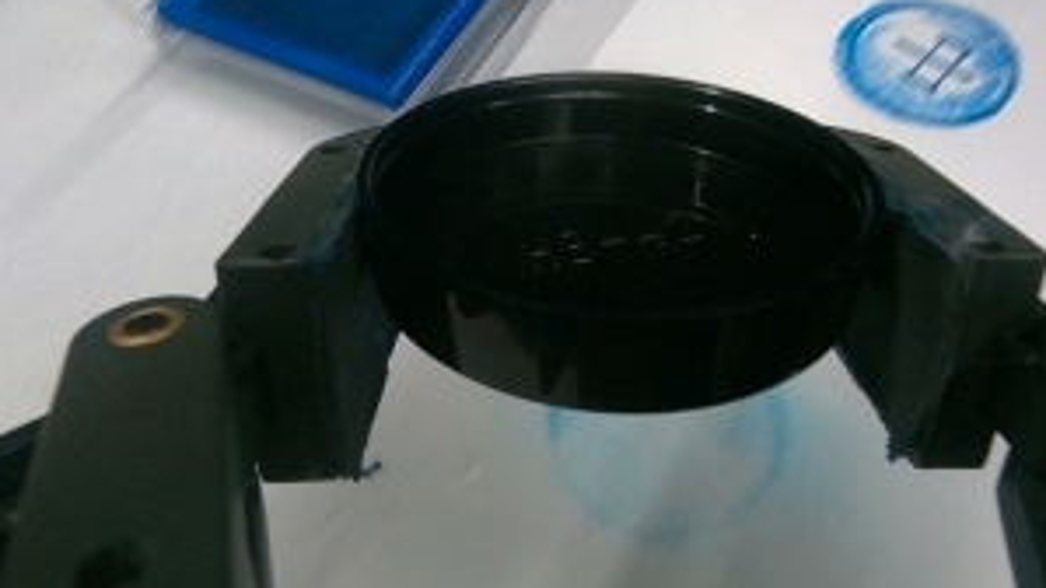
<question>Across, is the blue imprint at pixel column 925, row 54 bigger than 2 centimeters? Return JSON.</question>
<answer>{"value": true}</answer>
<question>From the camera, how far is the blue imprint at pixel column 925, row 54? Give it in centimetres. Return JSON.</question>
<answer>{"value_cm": 18.9}</answer>
